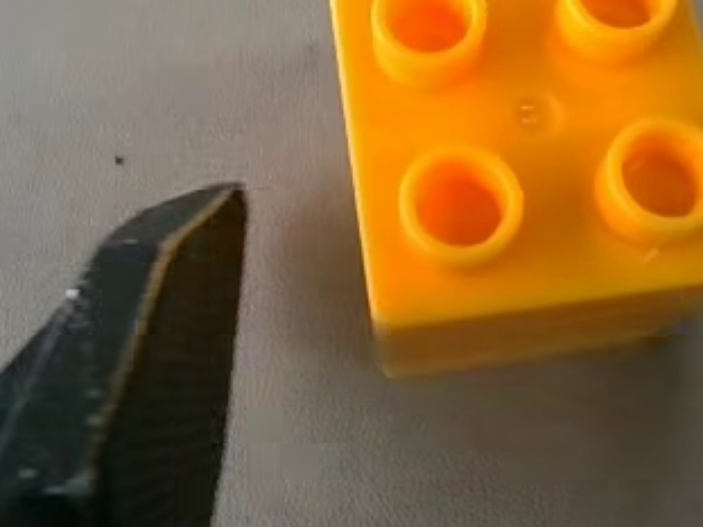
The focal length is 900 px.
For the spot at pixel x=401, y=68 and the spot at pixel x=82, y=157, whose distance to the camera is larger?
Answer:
the spot at pixel x=82, y=157
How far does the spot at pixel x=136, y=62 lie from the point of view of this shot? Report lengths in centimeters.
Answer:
about 11.7 centimetres
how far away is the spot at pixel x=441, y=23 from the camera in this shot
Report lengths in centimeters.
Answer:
about 8.4 centimetres
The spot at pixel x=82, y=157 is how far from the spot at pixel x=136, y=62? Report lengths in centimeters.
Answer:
about 1.5 centimetres
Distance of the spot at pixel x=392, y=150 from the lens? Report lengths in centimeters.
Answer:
about 8.1 centimetres
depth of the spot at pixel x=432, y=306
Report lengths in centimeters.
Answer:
about 7.6 centimetres
